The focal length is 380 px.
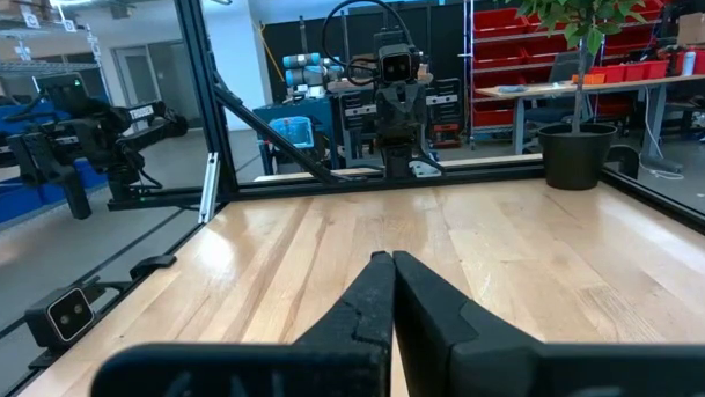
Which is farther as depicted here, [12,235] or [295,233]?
[12,235]

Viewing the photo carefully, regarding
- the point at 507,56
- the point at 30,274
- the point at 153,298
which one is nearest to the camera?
the point at 153,298

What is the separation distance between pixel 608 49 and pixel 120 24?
531.6 cm

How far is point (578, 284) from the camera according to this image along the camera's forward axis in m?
0.399

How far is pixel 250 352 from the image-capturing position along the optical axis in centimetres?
3.4

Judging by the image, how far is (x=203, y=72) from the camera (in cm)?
72.6

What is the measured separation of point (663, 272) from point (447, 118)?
0.349 m

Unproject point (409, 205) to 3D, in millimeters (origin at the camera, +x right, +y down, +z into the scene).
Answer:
(103, 13, 683)

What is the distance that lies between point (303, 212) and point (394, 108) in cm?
26.3

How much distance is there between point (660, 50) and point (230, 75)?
442.7 centimetres

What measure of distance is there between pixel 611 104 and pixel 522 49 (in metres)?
1.029

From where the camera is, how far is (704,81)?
335.2 cm

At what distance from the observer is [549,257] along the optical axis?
45.7cm

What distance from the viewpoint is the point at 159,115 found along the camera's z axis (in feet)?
2.530

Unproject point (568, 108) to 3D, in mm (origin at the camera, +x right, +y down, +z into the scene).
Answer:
(2032, -848, 3494)

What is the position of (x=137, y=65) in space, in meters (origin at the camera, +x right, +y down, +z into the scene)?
(-2.580, -1.595, 4.462)

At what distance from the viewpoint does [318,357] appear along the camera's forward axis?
0.112 ft

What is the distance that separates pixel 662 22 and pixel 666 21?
25 mm

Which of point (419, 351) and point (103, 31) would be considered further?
point (103, 31)

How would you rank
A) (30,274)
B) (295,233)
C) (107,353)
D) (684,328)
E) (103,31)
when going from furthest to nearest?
(103,31)
(30,274)
(295,233)
(107,353)
(684,328)

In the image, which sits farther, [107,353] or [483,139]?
[483,139]

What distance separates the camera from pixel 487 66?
3.869 m

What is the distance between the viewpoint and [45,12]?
10.495ft
